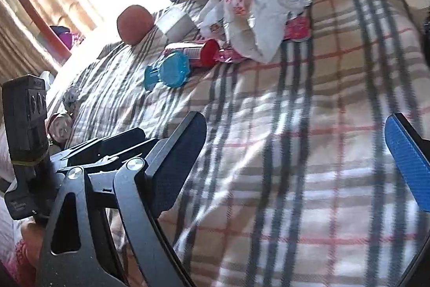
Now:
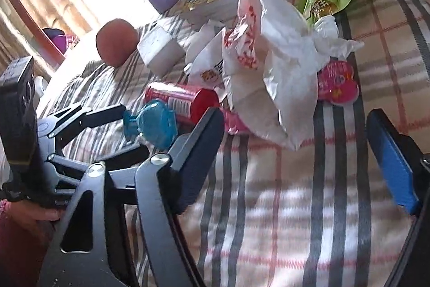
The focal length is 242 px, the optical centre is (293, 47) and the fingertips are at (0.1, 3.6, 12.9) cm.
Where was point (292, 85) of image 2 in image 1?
[269, 27]
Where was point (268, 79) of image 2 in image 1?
[251, 19]
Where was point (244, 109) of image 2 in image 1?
[237, 41]
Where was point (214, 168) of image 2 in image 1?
[214, 90]
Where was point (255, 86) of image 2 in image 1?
[245, 27]
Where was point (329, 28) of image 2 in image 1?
out of view
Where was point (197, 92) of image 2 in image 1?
[205, 42]
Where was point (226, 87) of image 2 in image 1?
[226, 30]
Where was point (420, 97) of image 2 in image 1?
[351, 35]
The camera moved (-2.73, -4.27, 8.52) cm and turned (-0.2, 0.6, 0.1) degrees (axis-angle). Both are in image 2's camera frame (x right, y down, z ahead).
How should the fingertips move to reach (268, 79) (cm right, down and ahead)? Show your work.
Match in image 1: (251, 19)
Lens distortion: small
Corrected for the turn = (251, 19) rotated by (0.2, -0.6, -0.1) degrees = (248, 18)
Disparity in y = 18 − 79 = -61 px
Pixels from centre = 18 − 47 = -29 px
Depth = (focal length × move down − pixels from centre × move ahead) ÷ disparity = (242 × (-4.27) − (-29) × 8.52) ÷ (-61) = (-1033.34 − (-247.08)) ÷ (-61) = -786.26 ÷ (-61) = 12.9 cm
Right of the camera = (x − centre x) × depth ÷ focal length = (268 − 293) × 12.9 ÷ 242 = -1.3 cm
Down from the camera = (y − centre y) × depth ÷ focal length = (79 − 47) × 12.9 ÷ 242 = 1.7 cm
From the fingertips = (right, down, depth) − fingertips = (-1.3, 1.7, 12.9) − (0.1, 3.6, 12.9) = (-1.4, -1.9, 0.0) cm
Is that point where the fingertips would close? no
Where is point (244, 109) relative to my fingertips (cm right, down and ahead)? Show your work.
Match in image 1: (237, 41)
Lens distortion: small
Corrected for the turn = (237, 41) rotated by (0.2, -0.6, -0.1) degrees = (234, 40)
Disparity in y = 40 − 109 = -69 px
Pixels from centre = 40 − 47 = -7 px
Depth = (focal length × move down − pixels from centre × move ahead) ÷ disparity = (242 × (-4.27) − (-7) × 8.52) ÷ (-69) = (-1033.34 − (-59.64)) ÷ (-69) = -973.7 ÷ (-69) = 14.1 cm
Right of the camera ≈ -2.9 cm
Down from the camera ≈ 3.8 cm
From the fingertips = (right, down, depth) − fingertips = (-2.9, 3.8, 14.1) − (0.1, 3.6, 12.9) = (-3.0, 0.2, 1.2) cm
Is that point where the fingertips would close? maybe
